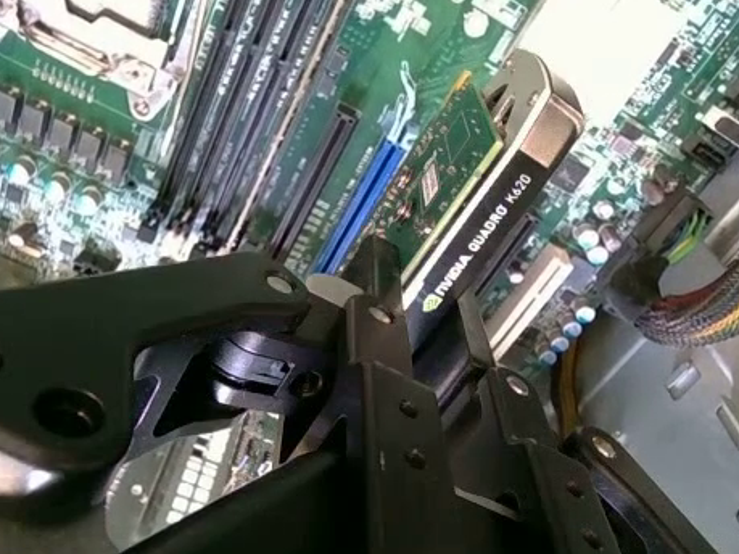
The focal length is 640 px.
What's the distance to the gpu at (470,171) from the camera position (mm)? The gpu at (470,171) sits about 129 mm away.
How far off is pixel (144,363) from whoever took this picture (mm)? Depth: 86 mm.
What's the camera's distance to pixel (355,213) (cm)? The depth is 26 cm.
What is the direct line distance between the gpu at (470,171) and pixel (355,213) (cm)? About 13 cm.
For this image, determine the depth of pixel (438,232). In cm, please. The depth is 13 cm.
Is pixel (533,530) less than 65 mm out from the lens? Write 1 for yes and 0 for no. 0
